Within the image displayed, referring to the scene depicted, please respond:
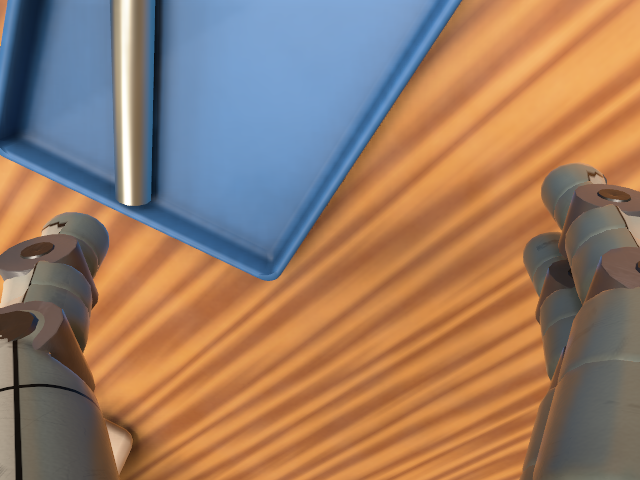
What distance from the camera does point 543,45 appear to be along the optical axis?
21.1 cm

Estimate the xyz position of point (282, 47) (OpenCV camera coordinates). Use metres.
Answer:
(-0.019, -0.099, 0.210)

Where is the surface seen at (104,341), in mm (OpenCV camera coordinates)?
(-175, 82, 331)

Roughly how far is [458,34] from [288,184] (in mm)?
122

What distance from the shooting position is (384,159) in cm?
24.5

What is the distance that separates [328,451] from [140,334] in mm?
212

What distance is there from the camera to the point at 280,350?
32.9 centimetres

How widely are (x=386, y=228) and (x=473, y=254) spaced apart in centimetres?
6.3

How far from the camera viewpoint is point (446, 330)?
1.025 feet

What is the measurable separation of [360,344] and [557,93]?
0.704ft

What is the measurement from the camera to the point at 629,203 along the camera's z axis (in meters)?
0.093

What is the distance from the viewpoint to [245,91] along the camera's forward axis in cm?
22.2

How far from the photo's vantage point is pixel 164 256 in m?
0.287

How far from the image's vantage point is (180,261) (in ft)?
0.946

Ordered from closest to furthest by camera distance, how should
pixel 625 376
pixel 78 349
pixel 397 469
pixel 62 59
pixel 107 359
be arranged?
1. pixel 625 376
2. pixel 78 349
3. pixel 62 59
4. pixel 107 359
5. pixel 397 469

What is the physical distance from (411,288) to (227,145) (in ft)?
0.524

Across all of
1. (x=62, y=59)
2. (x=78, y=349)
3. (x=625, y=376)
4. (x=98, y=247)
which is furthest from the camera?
(x=62, y=59)

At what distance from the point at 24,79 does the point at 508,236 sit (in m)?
0.299

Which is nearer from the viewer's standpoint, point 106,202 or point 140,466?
point 106,202

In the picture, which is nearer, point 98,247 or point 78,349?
point 78,349

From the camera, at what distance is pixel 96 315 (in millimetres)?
317

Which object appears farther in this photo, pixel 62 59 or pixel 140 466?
pixel 140 466

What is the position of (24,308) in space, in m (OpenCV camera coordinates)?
(-0.060, 0.014, 0.083)
